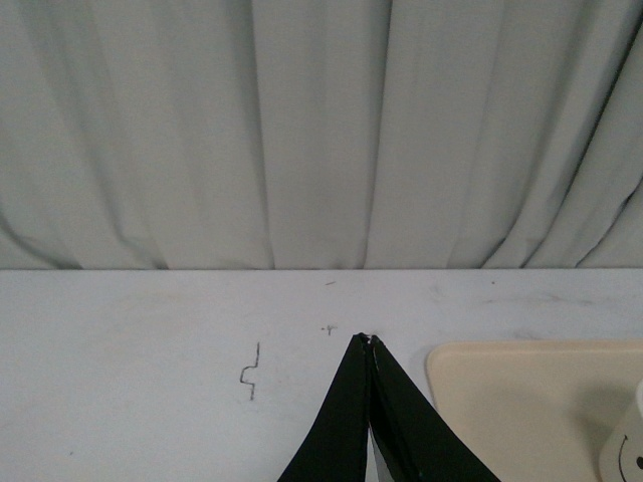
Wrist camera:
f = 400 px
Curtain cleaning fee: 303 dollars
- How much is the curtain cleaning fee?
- The curtain cleaning fee is 303 dollars.
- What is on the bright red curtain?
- The curtain isn't red; it is pale grey and looks plain.
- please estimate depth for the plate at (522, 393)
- 37.5 cm
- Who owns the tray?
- Can't tell from the photo.
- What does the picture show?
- A black gripper points over a white surface with a few dark marks, a beige tray and part of a white object with a drawn face, in front of a pale grey curtain.
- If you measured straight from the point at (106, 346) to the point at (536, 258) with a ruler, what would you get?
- 53.3 cm
